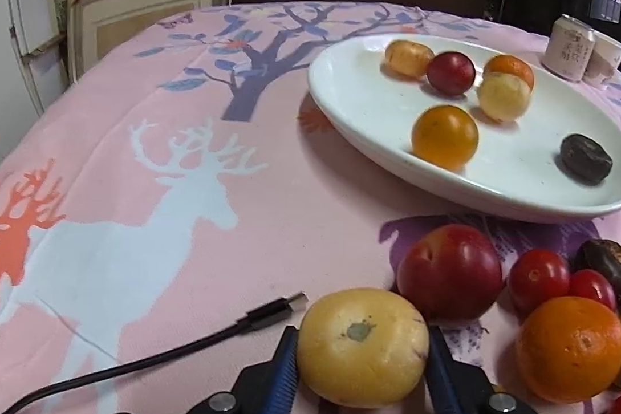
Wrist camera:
Prompt: Looking at the front of a transparency of this image, is the large yellow fruit at pixel x=364, y=341 on the right or left of the cup?
Response: left

Prompt: Assuming grippers parked at each side edge of the image and the closer one picks things up, will the left gripper pick up the cup?
Response: no

Prompt: Suppose another picture is butted against this photo's left edge. Is the white plate at pixel x=513, y=177 nearer that shared border than the opposite edge?
Response: no

Prompt: A robot ignoring depth compares the image sizes of the cup and the large yellow fruit at pixel x=364, y=341. Would it underestimate or overestimate the true size of the cup relative to the large yellow fruit at pixel x=364, y=341?
Response: underestimate

Prompt: If the camera were focused on the cup, would switching to the large yellow fruit at pixel x=364, y=341 mean focusing nearer?
Response: yes

